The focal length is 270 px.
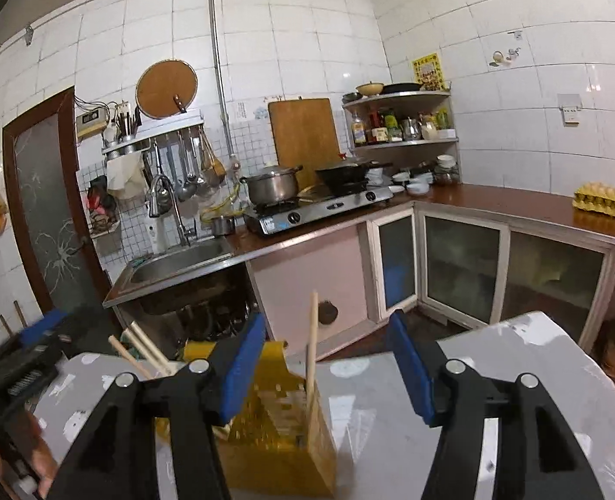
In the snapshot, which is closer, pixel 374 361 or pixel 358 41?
pixel 374 361

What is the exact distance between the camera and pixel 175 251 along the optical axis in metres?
1.252

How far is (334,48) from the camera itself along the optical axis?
1.522 meters

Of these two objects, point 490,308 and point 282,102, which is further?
point 282,102

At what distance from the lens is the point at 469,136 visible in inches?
54.65

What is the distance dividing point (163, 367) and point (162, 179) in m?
1.168

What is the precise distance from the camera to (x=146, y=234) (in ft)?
4.333

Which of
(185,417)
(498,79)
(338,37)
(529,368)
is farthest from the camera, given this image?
(338,37)

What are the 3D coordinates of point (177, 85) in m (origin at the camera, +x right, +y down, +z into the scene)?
(-0.751, -0.911, 1.171)

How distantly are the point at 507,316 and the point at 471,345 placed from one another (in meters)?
0.968

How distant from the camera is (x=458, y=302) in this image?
127.7cm

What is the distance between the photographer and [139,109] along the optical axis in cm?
111.6

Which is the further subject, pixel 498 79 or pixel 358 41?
pixel 358 41

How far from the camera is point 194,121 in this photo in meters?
1.230

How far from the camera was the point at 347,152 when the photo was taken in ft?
5.734

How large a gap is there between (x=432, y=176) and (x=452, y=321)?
95.3 cm

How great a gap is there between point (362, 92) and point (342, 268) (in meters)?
1.124

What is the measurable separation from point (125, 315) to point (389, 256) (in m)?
1.276

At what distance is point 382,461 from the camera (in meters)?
0.218

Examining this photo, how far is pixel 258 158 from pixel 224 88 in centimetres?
48.6

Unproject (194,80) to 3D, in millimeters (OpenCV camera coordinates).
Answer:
(-664, -953, 1205)

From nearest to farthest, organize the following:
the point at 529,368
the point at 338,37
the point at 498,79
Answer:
the point at 529,368, the point at 498,79, the point at 338,37

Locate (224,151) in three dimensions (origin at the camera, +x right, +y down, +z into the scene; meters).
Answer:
(-0.481, -0.556, 1.405)
